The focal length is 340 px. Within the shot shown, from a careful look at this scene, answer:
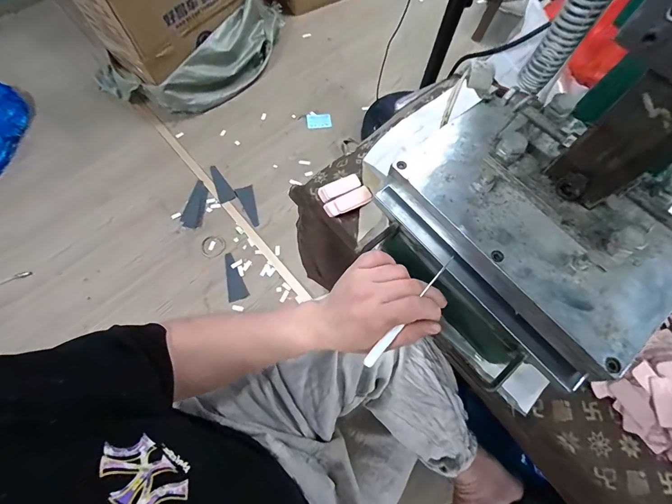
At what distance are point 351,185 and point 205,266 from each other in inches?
35.62

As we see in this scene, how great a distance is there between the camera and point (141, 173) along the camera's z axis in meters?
1.363

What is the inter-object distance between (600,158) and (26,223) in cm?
166.4

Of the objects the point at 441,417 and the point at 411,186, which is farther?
the point at 441,417

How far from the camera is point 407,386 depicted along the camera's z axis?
0.487 metres

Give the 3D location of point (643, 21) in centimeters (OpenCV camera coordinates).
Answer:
(16.9, -12.7, 18.5)

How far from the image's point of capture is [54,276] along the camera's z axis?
3.922 ft

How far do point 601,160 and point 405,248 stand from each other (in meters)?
0.194

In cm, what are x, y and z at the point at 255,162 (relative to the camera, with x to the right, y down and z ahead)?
(-33.8, -37.8, 141.5)

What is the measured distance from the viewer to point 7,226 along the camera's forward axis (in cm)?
122.3

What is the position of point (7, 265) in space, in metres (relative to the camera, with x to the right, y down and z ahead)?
(-1.168, 0.047, 1.197)

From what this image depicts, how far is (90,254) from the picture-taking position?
1.221 m

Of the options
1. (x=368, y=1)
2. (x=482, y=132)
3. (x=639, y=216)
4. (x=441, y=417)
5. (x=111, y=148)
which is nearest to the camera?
(x=639, y=216)

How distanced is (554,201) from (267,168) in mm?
1233

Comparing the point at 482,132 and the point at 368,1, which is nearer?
the point at 482,132

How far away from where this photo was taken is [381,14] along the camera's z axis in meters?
1.599

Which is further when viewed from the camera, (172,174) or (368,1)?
(368,1)

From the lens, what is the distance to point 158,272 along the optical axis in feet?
3.924

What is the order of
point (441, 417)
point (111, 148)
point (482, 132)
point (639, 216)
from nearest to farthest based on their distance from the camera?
point (639, 216) → point (482, 132) → point (441, 417) → point (111, 148)

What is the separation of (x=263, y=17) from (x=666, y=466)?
179.6 centimetres

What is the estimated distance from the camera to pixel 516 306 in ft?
1.121

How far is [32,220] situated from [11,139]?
0.382m

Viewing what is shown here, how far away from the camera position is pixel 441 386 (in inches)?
20.12
